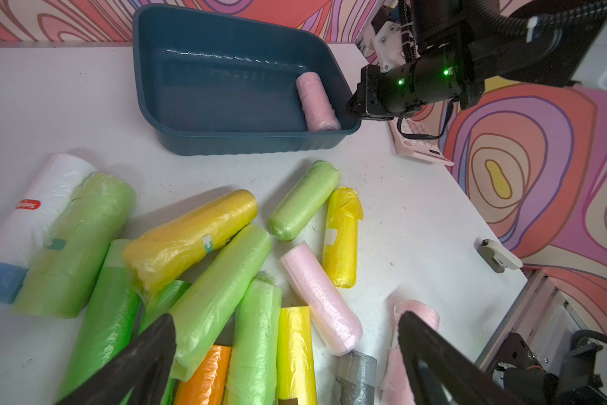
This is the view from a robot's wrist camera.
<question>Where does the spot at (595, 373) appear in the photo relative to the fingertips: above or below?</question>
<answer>Below</answer>
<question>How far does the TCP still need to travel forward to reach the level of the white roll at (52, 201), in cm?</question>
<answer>About 14.6 centimetres</answer>
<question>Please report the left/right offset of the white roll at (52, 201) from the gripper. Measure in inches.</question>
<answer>Left: 9.4 inches</answer>
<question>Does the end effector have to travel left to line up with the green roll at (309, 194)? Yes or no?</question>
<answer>No</answer>
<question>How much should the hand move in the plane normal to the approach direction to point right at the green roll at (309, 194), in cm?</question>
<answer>Right: 3.7 centimetres / down: 6.0 centimetres</answer>
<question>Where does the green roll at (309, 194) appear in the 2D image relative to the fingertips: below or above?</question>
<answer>Above</answer>
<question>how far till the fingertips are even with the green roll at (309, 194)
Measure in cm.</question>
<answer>About 24.4 centimetres</answer>
